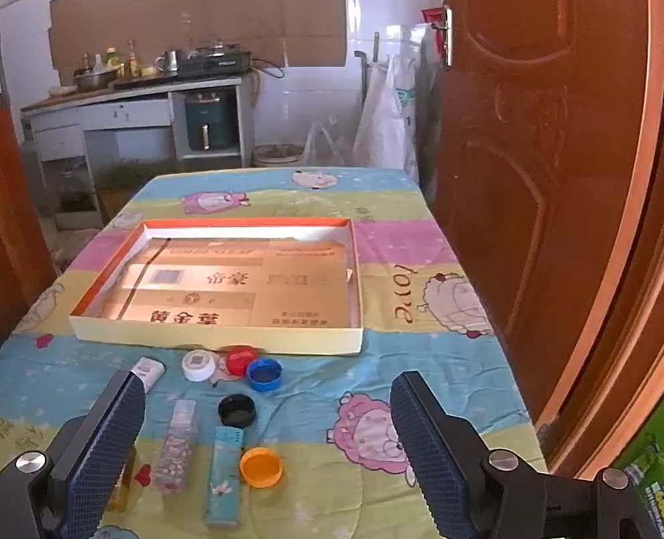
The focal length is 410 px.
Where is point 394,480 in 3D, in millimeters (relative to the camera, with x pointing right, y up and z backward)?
(50, -152, -271)

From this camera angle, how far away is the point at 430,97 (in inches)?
68.32

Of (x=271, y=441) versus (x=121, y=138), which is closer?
(x=271, y=441)

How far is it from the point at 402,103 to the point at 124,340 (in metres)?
1.50

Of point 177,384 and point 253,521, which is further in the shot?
point 177,384

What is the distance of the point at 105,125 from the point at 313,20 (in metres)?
1.23

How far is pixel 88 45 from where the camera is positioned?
189.4 centimetres

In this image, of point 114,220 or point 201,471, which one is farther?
point 114,220

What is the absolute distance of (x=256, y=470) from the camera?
269 mm

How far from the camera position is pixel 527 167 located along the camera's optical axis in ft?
2.46

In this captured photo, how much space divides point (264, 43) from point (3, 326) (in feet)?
6.89

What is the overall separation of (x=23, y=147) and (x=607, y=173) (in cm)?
268.7

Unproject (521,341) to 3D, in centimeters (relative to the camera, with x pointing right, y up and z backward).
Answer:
(40.7, -15.0, -80.9)

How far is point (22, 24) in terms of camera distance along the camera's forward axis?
5.710ft

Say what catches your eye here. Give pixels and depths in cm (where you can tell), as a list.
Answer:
- blue lighter (225,476): 25.7 cm
- orange cap (260,467): 27.1 cm
- patterned clear lighter (176,446)
- kitchen counter (145,90): 161.2 cm
- blue cap (263,373): 35.3 cm
- black cap (237,410): 31.3 cm

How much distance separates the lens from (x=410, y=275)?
0.50m

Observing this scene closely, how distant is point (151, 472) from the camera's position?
0.861 ft

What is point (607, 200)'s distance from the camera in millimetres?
513
